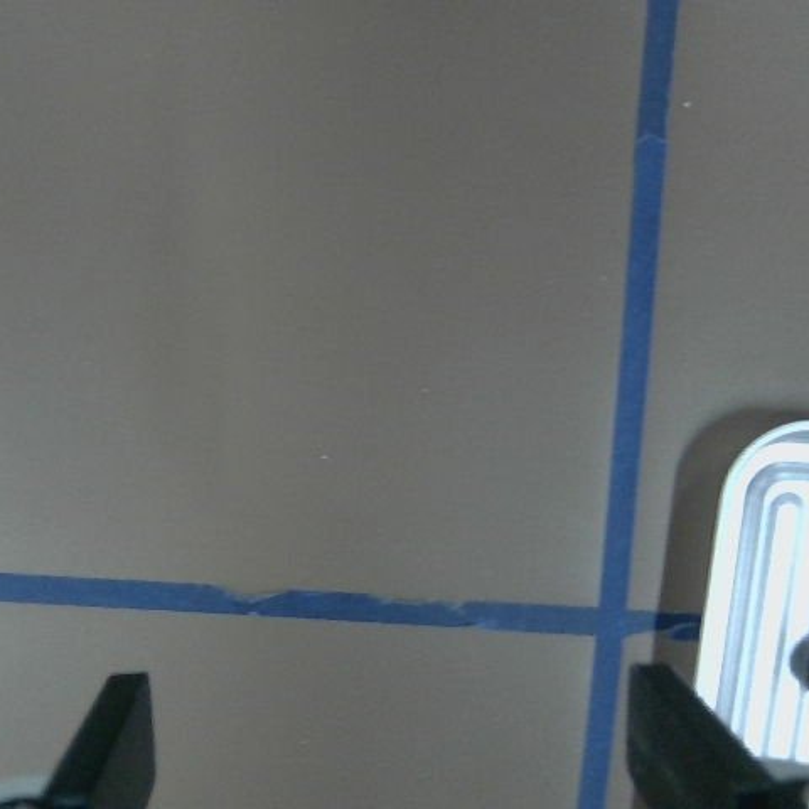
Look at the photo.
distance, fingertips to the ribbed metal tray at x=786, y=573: 18.4 cm
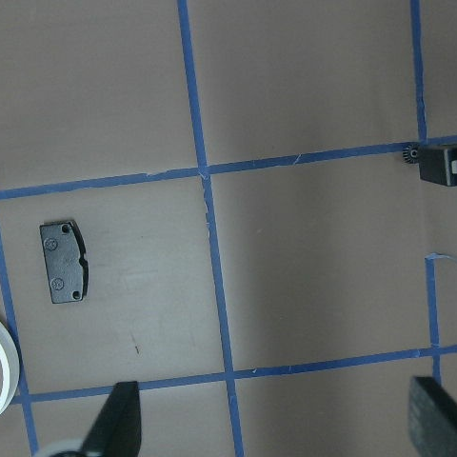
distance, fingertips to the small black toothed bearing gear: 38.9 cm
